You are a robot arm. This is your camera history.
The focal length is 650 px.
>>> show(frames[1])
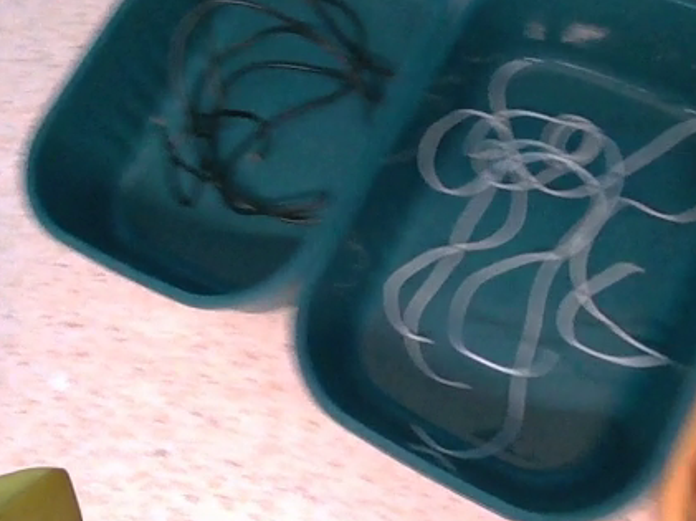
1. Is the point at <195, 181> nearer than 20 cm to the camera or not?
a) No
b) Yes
a
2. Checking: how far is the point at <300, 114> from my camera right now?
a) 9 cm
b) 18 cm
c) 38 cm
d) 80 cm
c
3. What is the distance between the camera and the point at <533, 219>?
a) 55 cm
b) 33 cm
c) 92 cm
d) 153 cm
b
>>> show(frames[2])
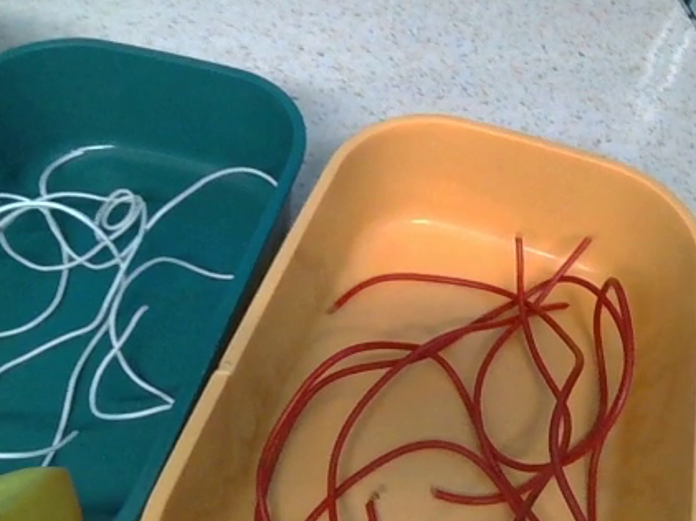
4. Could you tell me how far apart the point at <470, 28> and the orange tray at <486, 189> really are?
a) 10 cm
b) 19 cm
b
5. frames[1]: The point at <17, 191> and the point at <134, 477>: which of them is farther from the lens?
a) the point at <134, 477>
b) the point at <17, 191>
b
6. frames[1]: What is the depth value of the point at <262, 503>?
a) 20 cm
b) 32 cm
b
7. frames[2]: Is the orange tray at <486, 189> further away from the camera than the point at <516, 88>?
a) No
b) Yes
a
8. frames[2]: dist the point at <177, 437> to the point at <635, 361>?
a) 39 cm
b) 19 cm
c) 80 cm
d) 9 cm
b
